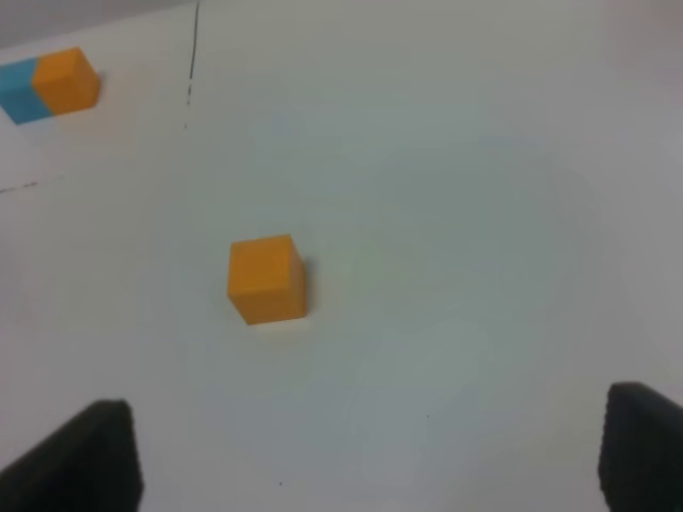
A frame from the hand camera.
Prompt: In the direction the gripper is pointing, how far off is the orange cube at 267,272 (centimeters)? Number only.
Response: 22

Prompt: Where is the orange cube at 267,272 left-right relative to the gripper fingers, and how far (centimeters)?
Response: left by 4

